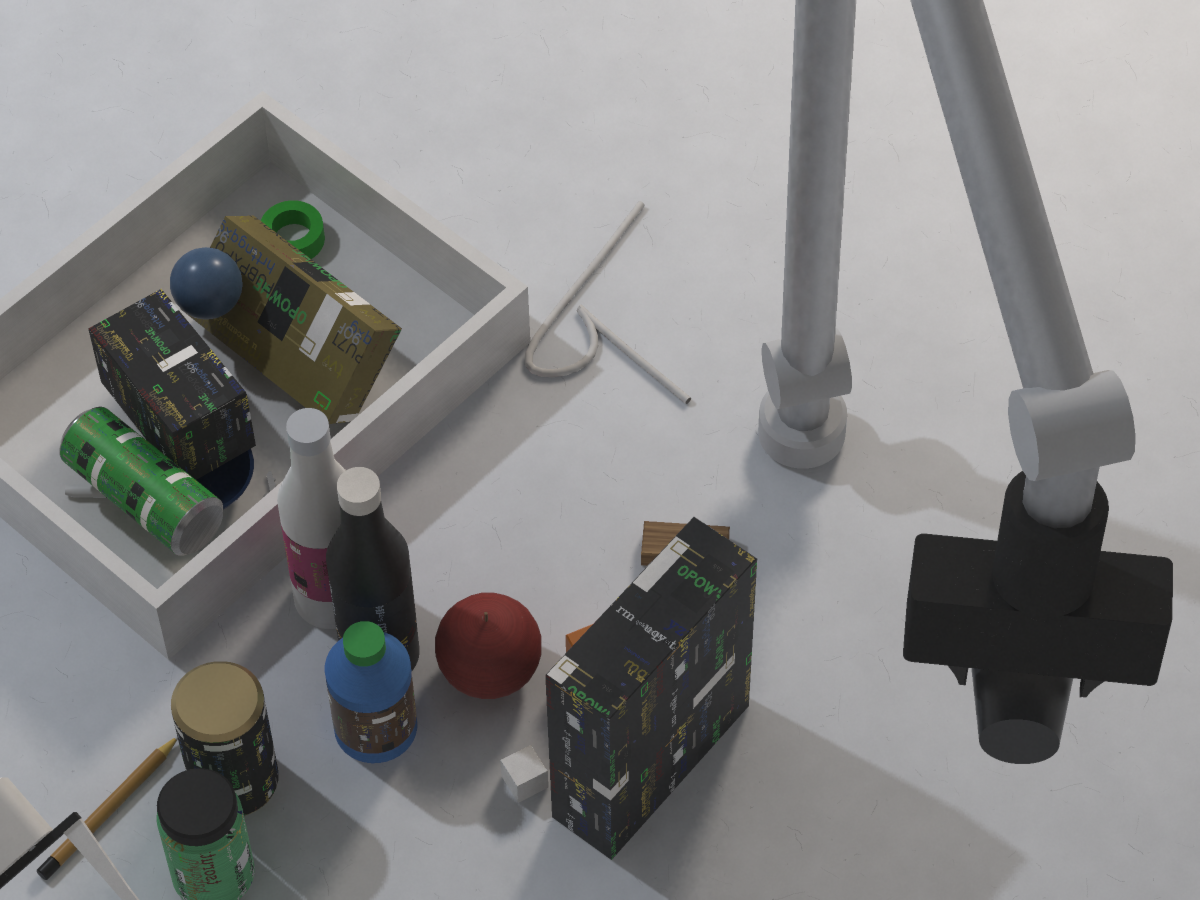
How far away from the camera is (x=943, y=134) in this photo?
273.1cm

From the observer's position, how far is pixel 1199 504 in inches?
99.27

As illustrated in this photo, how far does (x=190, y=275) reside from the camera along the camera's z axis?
2525mm

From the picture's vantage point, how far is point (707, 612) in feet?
7.308

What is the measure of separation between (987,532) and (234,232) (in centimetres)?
63.8

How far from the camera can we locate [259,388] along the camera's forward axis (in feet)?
8.492

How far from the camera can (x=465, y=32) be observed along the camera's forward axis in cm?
280.0

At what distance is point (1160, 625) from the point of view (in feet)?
6.309

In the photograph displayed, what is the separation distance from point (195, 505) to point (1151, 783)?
29.14 inches

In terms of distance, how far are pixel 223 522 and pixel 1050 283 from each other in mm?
894

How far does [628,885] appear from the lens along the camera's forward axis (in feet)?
7.688

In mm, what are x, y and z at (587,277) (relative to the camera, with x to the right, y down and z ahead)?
(-10, -141, 2645)

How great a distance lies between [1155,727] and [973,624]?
514mm

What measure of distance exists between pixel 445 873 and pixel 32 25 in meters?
0.901

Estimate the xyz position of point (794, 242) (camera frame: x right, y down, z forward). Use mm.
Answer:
(141, -150, 2343)

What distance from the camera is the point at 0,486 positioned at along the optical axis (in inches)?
97.30

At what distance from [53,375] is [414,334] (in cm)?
29.1

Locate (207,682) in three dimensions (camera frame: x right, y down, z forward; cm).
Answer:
(-27.9, 16.5, 230.1)

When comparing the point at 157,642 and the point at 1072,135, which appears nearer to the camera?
the point at 157,642

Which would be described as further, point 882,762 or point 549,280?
point 549,280

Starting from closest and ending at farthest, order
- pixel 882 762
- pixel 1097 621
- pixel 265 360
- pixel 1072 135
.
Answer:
pixel 1097 621
pixel 882 762
pixel 265 360
pixel 1072 135

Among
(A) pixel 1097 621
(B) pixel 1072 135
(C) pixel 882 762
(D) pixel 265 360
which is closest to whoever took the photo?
(A) pixel 1097 621

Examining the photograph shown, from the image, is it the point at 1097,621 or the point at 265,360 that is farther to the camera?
the point at 265,360
